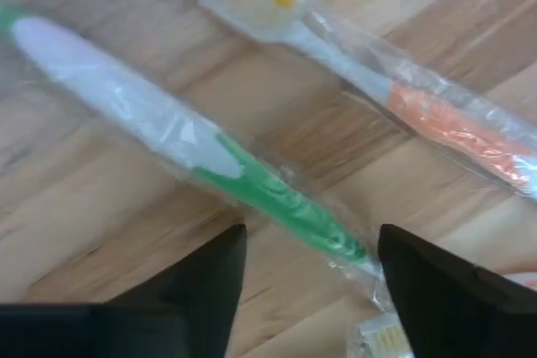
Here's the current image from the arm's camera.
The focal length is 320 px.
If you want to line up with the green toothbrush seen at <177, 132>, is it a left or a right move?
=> Left
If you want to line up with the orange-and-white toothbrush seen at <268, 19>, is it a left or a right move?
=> Left
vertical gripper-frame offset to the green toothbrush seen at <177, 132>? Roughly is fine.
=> Up by 4 centimetres
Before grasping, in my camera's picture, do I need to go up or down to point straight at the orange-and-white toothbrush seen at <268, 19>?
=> Up
